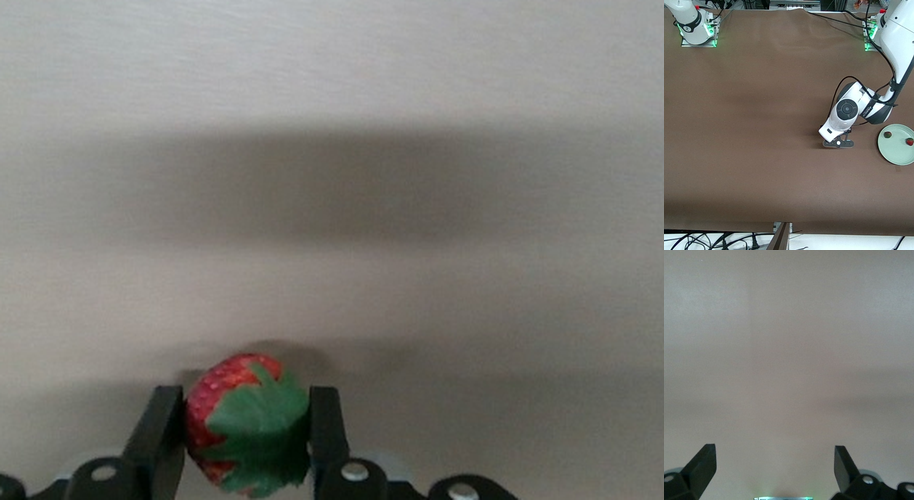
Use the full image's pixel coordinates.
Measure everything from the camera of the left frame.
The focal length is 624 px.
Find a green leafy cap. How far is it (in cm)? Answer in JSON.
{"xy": [245, 420], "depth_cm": 14.0}
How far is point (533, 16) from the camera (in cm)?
14.7
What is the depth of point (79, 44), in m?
0.15
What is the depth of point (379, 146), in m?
0.15
